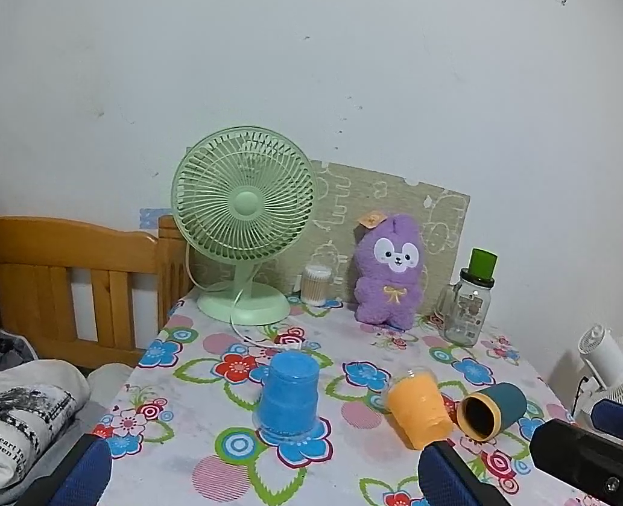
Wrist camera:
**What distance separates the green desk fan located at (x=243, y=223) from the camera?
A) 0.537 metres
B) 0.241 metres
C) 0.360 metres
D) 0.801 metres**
A

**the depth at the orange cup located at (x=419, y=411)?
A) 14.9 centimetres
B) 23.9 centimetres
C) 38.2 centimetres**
C

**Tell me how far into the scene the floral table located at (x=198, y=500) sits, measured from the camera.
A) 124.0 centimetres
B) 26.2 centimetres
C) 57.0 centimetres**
B

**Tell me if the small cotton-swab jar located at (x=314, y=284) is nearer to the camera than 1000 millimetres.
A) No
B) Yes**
B

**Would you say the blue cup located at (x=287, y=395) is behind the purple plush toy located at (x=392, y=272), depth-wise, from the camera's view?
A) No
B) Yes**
A

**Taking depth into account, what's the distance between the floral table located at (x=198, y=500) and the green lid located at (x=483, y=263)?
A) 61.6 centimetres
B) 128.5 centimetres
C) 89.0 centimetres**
A

